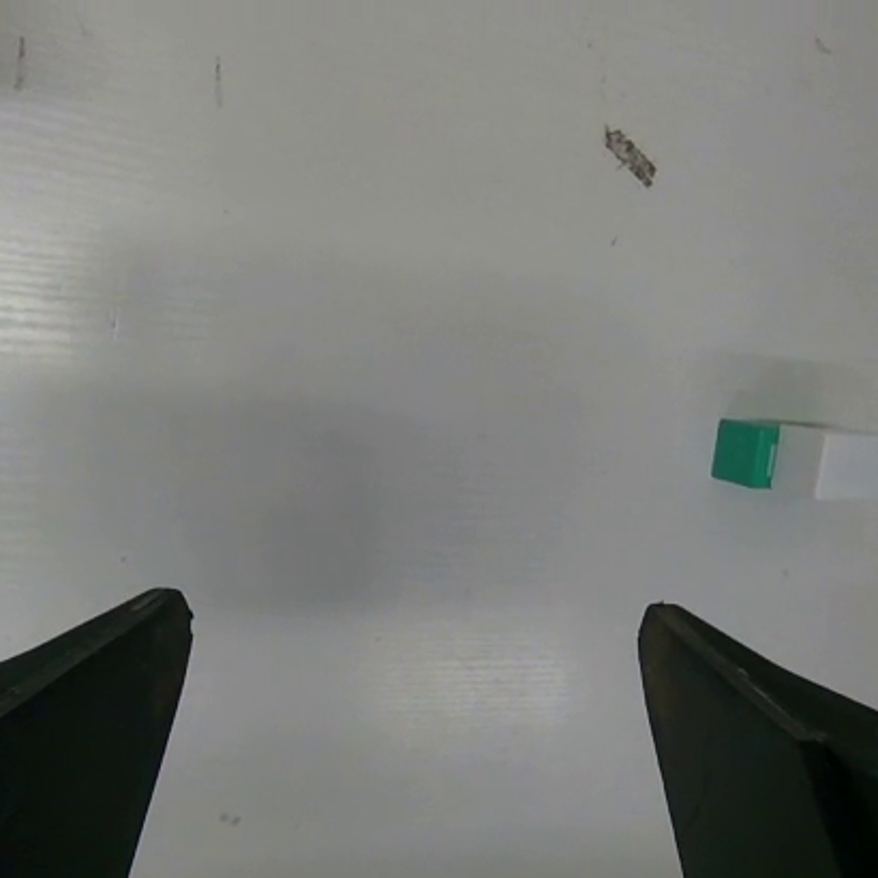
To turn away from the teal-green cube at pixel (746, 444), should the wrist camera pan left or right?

left

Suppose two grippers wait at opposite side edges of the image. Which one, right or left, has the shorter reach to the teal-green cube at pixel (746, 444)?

right

